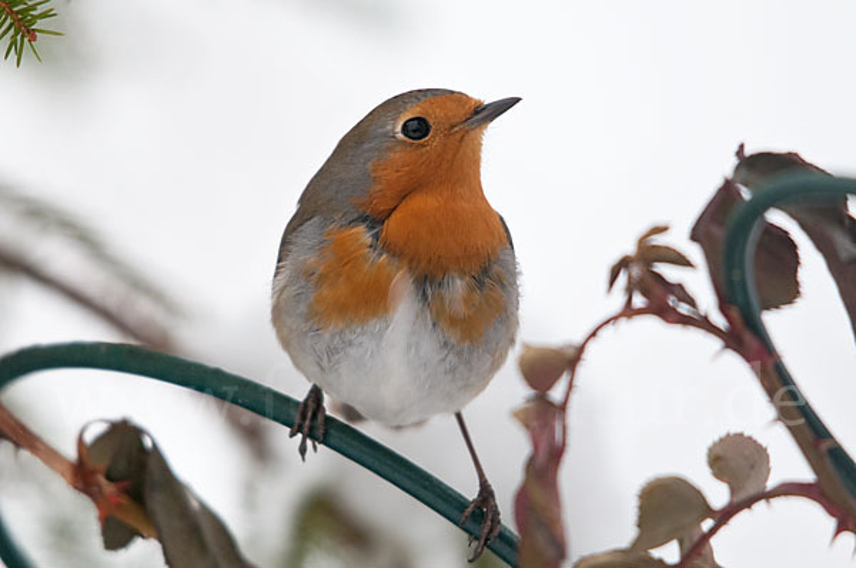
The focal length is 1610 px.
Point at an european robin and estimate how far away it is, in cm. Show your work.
Pixel: (401, 273)
Edge pixels: (405, 93), (474, 555)
Apparent size = √((474 − 405)² + (555 − 93)²) = 467 px
True size ≈ 12.6 cm
Depth = focal length × true size / apparent size = 1610 × 12.6 / 467 = 43.4 cm
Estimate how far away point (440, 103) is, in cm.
44.4
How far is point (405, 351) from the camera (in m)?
0.425
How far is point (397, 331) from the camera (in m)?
0.423
